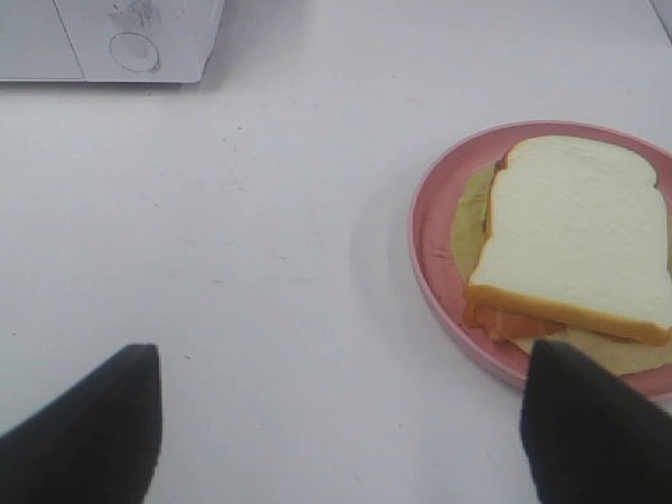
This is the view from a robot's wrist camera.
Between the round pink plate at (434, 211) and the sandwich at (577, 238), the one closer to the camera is the sandwich.
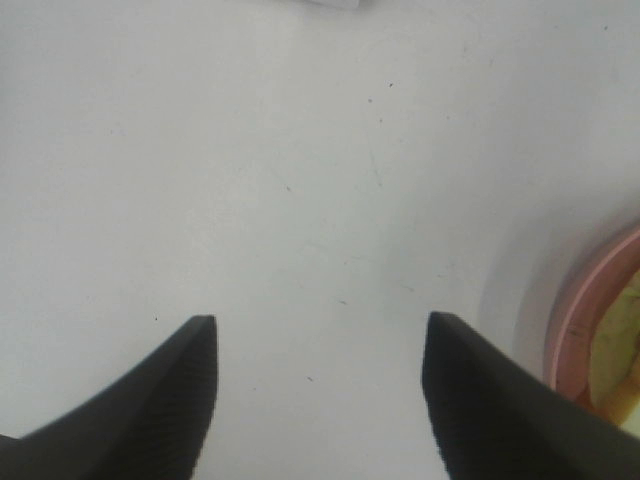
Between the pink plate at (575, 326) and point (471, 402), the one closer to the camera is point (471, 402).
